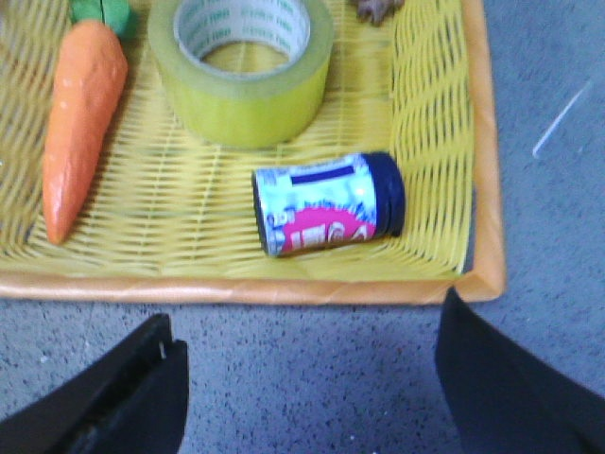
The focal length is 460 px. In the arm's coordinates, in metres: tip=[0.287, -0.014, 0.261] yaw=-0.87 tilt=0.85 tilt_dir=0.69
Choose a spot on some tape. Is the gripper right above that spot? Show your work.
Tape: pixel (238, 109)
Going straight down, the gripper lands at: (307, 407)
Gap right in the picture ≈ -0.037 m
Gap up in the picture ≈ 0.153 m
Picture right, in the arm's axes = (cos(yaw), sin(yaw)) = (cos(-0.87), sin(-0.87)) = (0.645, -0.764)
Picture up, in the arm's axes = (-sin(yaw), cos(yaw)) = (0.764, 0.645)
Move = gap right * picture right + gap up * picture up = -0.037 * (0.645, -0.764) + 0.153 * (0.764, 0.645) = (0.093, 0.127) m
Goal = tip + move = (0.287, -0.014) + (0.093, 0.127) = (0.380, 0.113) m
Length of the move = sqrt(0.093^2 + 0.127^2) = 0.157 m
Lined up (within 0.02 m)? 0.157 >= 0.02, so no
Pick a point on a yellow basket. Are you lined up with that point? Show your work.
Yellow basket: pixel (164, 232)
Going straight down, the gripper lands at: (307, 407)
Gap right in the picture ≈ -0.083 m
Gap up in the picture ≈ 0.097 m
Picture right, in the arm's axes = (cos(yaw), sin(yaw)) = (cos(-0.87), sin(-0.87)) = (0.645, -0.764)
Picture up, in the arm's axes = (-sin(yaw), cos(yaw)) = (0.764, 0.645)
Move = gap right * picture right + gap up * picture up = -0.083 * (0.645, -0.764) + 0.097 * (0.764, 0.645) = (0.021, 0.126) m
Goal = tip + move = (0.287, -0.014) + (0.021, 0.126) = (0.308, 0.112) m
Length of the move = sqrt(0.021^2 + 0.126^2) = 0.128 m
Lined up (within 0.02 m)? 0.128 >= 0.02, so no
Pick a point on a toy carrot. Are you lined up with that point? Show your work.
Toy carrot: pixel (91, 70)
Going straight down, the gripper lands at: (307, 407)
Gap right in the picture ≈ -0.129 m
Gap up in the picture ≈ 0.188 m
Picture right, in the arm's axes = (cos(yaw), sin(yaw)) = (cos(-0.87), sin(-0.87)) = (0.645, -0.764)
Picture up, in the arm's axes = (-sin(yaw), cos(yaw)) = (0.764, 0.645)
Move = gap right * picture right + gap up * picture up = -0.129 * (0.645, -0.764) + 0.188 * (0.764, 0.645) = (0.060, 0.220) m
Goal = tip + move = (0.287, -0.014) + (0.060, 0.220) = (0.347, 0.206) m
Length of the move = sqrt(0.060^2 + 0.220^2) = 0.228 m
Lined up (within 0.02 m)? 0.228 >= 0.02, so no
